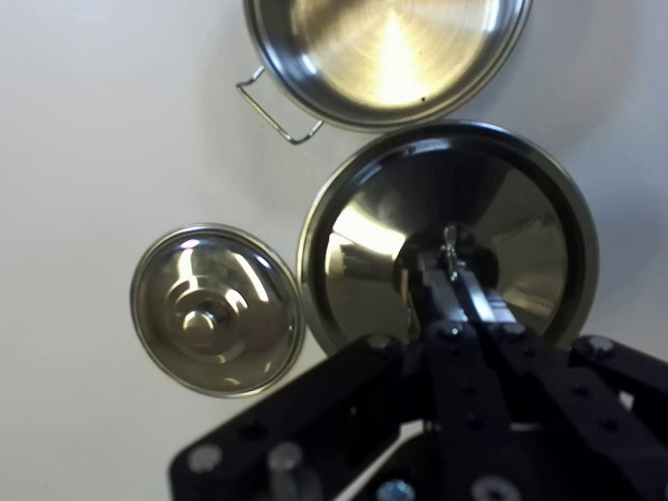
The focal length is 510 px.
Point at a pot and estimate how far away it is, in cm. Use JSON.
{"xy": [390, 62], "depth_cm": 21.0}
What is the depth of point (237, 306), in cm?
25.3
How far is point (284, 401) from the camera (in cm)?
10.0
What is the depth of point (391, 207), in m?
0.177
